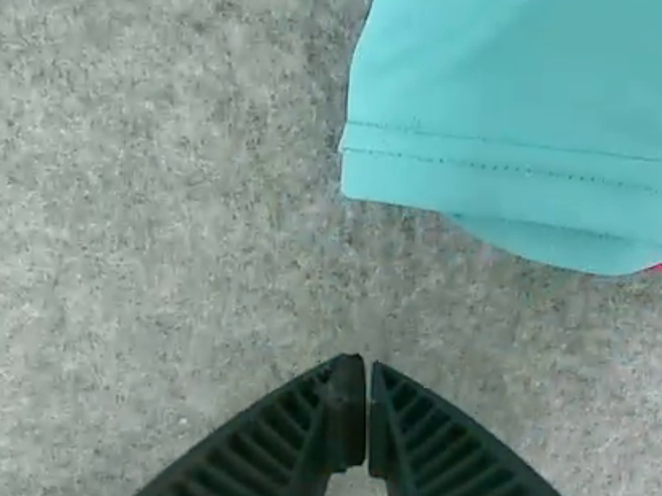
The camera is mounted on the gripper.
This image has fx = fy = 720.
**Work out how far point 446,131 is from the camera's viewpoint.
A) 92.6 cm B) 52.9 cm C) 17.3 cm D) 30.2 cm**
C)

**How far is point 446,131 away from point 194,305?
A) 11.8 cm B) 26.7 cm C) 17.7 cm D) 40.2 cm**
A)

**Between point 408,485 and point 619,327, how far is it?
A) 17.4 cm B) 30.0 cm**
A)

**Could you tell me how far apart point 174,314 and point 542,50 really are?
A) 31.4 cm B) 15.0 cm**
B)

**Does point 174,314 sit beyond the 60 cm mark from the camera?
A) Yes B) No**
B)

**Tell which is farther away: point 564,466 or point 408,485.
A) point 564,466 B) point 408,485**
A)

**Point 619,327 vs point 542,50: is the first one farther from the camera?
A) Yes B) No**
A)

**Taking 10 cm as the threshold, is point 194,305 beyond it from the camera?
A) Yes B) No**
A)

